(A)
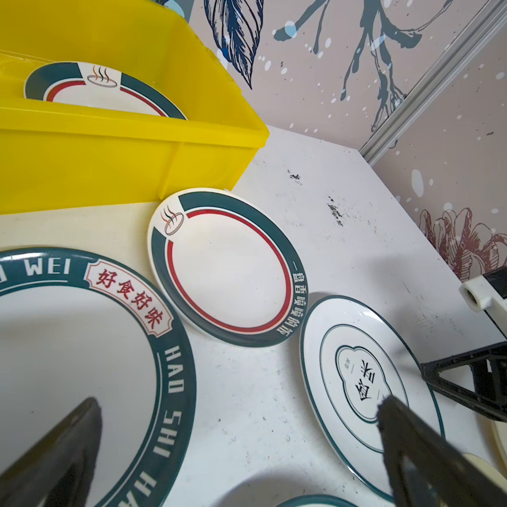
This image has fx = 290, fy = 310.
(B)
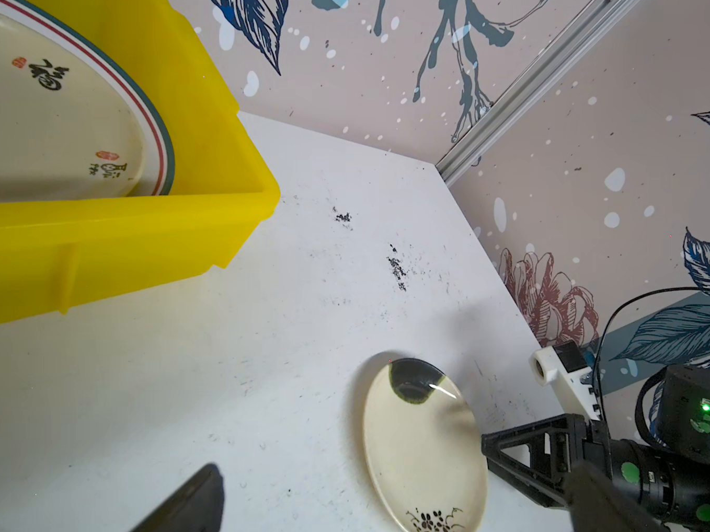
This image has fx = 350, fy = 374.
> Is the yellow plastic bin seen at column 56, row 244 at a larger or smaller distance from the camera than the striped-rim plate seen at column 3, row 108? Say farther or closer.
closer
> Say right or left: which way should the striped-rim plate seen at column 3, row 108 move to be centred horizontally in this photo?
right
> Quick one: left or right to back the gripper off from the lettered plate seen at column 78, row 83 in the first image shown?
right
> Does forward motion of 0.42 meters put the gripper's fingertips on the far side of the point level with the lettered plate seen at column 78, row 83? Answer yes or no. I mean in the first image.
yes
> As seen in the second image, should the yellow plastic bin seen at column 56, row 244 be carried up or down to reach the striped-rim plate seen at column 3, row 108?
up
